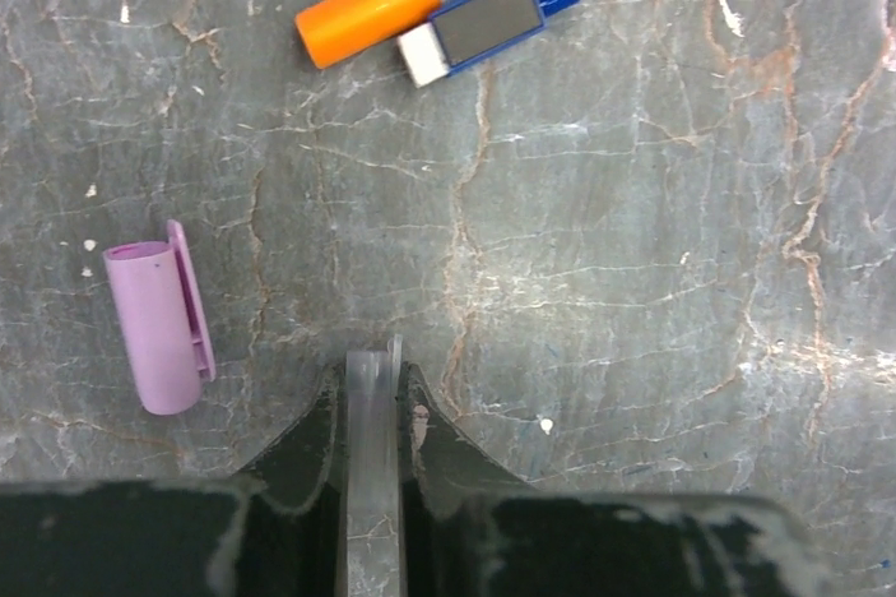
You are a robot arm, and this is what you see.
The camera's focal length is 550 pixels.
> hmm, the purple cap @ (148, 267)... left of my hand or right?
left
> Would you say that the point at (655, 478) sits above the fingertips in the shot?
no
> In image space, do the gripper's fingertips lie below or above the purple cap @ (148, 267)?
below
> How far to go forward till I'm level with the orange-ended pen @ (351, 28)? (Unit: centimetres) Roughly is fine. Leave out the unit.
4
